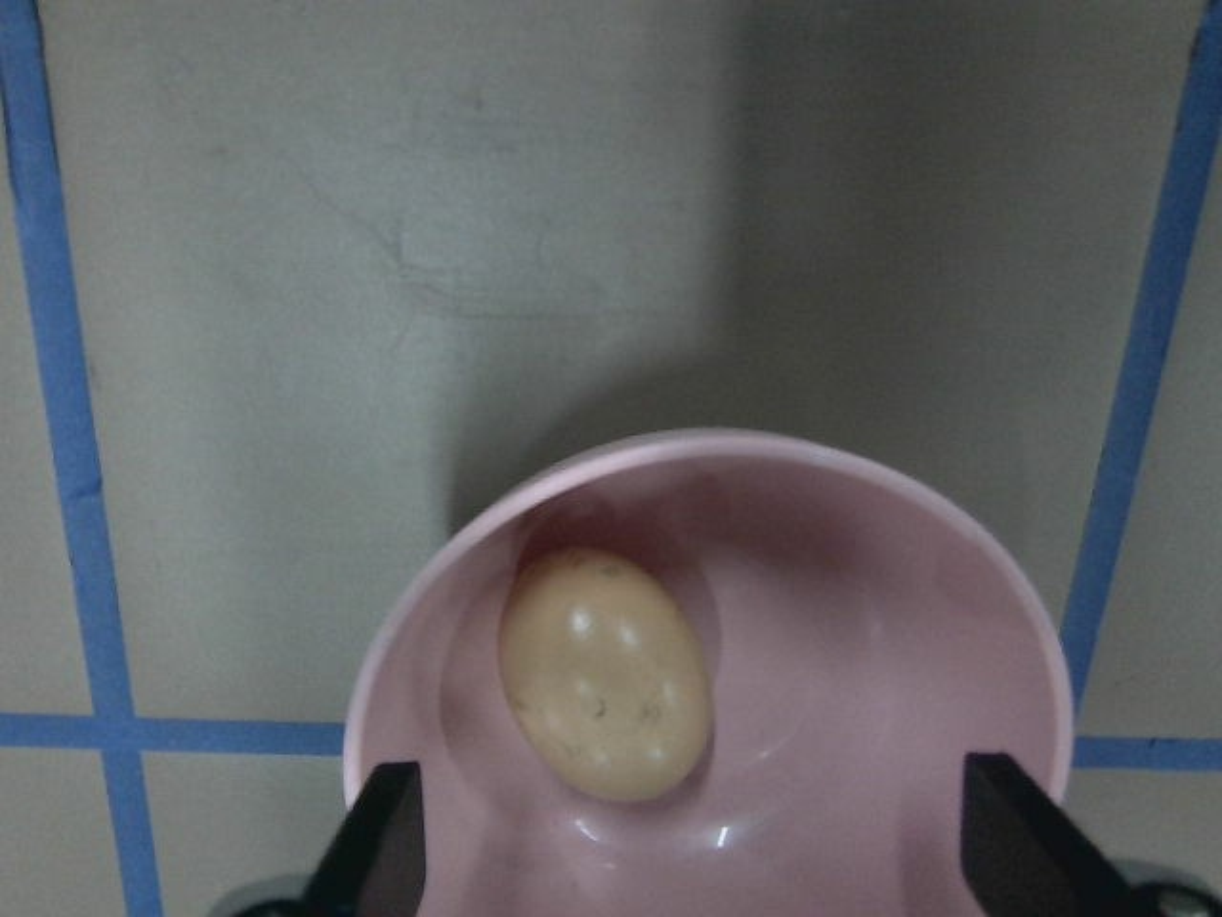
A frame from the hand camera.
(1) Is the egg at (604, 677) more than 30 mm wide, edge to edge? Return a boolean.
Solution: True
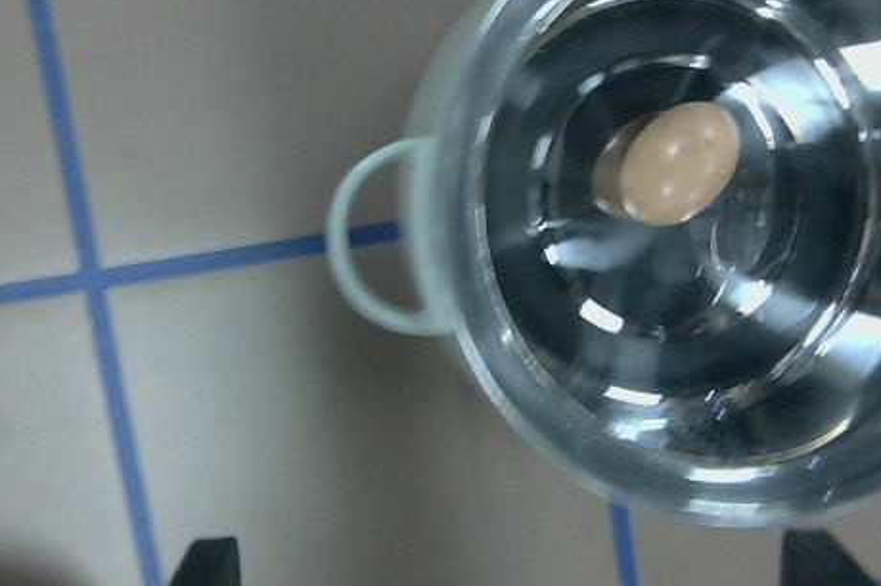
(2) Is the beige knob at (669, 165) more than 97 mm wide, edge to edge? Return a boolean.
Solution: False
